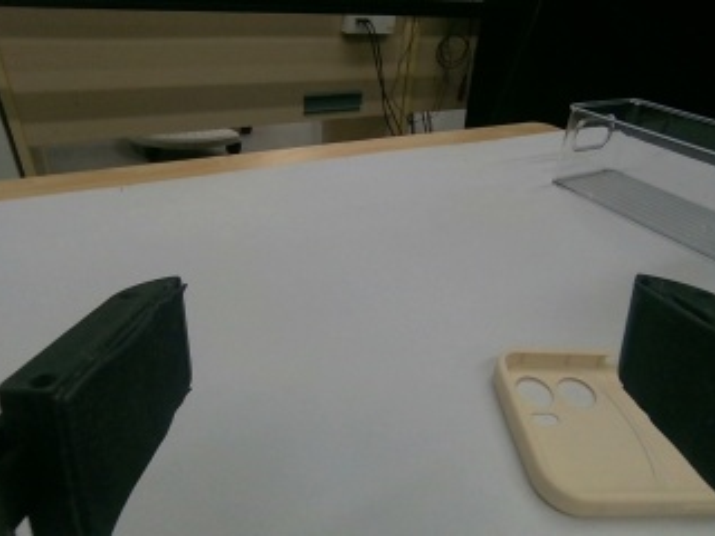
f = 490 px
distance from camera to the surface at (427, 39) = 63.8 inches
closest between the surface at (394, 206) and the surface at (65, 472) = The surface at (65, 472)
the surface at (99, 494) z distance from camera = 2.5 inches
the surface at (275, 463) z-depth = 7.4 inches
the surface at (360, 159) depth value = 19.0 inches
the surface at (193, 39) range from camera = 51.0 inches
